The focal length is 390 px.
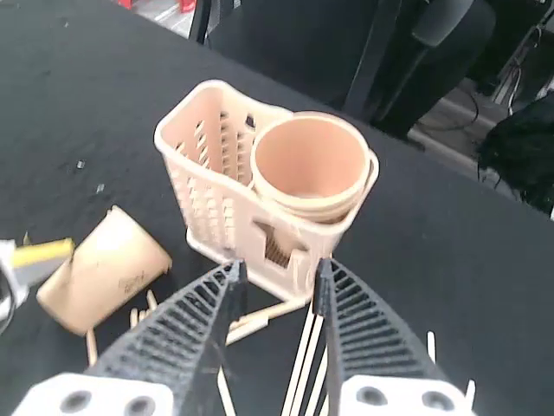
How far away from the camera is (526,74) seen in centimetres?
134.5

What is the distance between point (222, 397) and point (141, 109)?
0.333m

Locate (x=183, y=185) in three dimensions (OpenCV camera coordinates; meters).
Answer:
(-0.069, -0.014, 0.301)

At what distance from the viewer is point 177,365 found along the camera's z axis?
87mm

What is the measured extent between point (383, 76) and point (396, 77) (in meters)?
0.055

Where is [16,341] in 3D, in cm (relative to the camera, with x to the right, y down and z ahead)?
(-22.7, 12.3, 34.8)

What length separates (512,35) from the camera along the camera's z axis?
48.85 inches

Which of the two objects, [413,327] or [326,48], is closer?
[413,327]

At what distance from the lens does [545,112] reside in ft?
3.445

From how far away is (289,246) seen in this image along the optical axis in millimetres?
303

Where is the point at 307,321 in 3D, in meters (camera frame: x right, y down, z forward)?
(0.033, 0.109, 0.364)

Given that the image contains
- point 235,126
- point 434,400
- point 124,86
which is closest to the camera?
point 434,400

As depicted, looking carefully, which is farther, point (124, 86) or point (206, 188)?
point (124, 86)

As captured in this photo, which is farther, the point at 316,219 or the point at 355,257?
the point at 355,257

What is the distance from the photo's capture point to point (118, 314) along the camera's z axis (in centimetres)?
36.2

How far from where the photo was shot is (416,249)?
400 mm

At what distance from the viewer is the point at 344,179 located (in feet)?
0.957

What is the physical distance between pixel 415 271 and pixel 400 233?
0.136 feet

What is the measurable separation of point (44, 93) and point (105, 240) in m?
0.268

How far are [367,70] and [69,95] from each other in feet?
1.635

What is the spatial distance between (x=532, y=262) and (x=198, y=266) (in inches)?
13.16

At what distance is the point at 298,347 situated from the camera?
0.353m

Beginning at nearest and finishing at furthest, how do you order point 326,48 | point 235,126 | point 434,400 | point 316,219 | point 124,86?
point 434,400 → point 316,219 → point 235,126 → point 124,86 → point 326,48
